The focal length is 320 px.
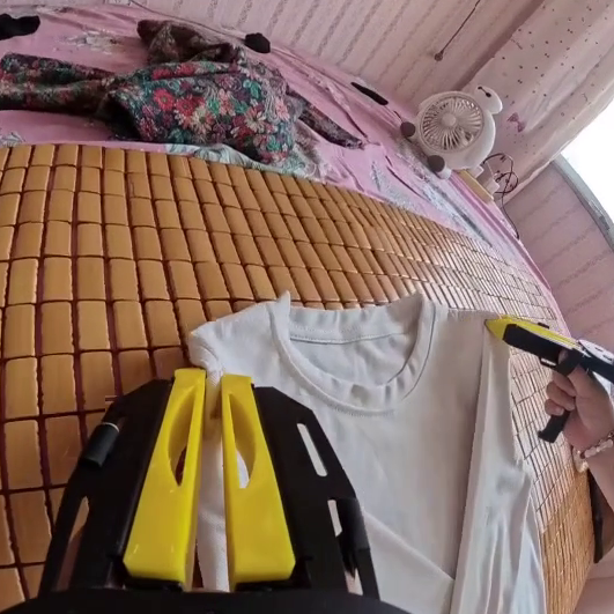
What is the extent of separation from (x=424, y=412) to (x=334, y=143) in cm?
46.8

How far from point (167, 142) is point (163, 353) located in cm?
25.3

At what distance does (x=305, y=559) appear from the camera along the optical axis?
55 millimetres

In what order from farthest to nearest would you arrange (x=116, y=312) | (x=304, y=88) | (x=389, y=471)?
(x=304, y=88)
(x=389, y=471)
(x=116, y=312)

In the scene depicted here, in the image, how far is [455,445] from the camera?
0.295 metres

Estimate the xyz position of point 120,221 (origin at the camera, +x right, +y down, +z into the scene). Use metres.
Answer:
(-0.141, -0.073, 0.225)

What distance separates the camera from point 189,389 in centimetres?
10.2

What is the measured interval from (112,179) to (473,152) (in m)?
0.891

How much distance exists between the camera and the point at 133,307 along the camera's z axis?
0.626 ft

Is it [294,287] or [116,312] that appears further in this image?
[294,287]

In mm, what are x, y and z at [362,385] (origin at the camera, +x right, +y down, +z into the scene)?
(46, 61, 259)

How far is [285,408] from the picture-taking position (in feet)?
0.327

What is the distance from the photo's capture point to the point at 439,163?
858 millimetres

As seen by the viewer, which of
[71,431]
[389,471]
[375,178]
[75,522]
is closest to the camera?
[75,522]

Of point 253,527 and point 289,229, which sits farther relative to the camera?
point 289,229

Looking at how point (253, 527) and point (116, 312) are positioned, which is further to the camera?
point (116, 312)

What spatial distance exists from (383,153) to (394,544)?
71.6 cm

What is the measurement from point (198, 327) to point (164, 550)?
156 mm

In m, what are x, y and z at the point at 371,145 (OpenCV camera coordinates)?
(0.153, -0.351, 0.681)

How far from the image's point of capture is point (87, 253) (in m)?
0.192

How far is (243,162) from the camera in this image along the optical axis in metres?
0.368

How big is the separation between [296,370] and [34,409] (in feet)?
0.558

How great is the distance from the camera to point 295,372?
226mm
